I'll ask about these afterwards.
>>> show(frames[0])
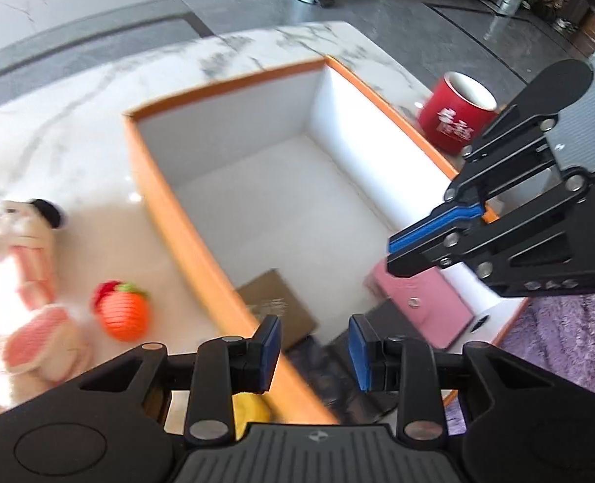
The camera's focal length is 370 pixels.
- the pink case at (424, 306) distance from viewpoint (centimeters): 31.4
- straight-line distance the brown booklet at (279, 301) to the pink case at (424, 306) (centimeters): 13.6
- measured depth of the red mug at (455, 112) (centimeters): 42.5
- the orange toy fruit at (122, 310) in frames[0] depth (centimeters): 24.9
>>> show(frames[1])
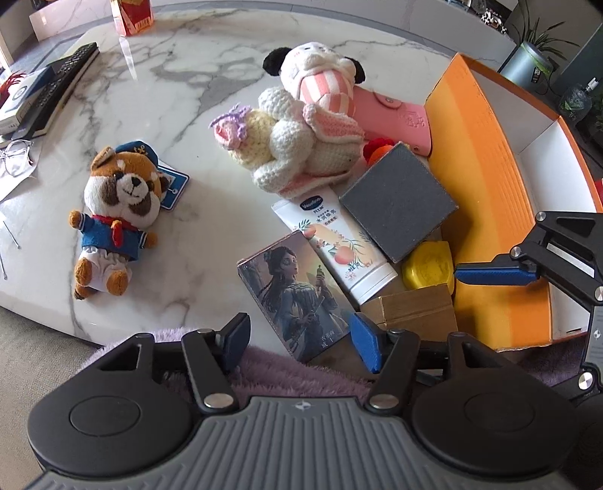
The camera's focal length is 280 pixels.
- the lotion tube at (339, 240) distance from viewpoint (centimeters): 22.2
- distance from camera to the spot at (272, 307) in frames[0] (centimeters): 26.5
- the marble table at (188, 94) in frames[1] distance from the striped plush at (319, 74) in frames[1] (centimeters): 16.2
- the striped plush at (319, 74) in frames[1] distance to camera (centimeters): 23.5
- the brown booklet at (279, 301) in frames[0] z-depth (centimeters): 27.0
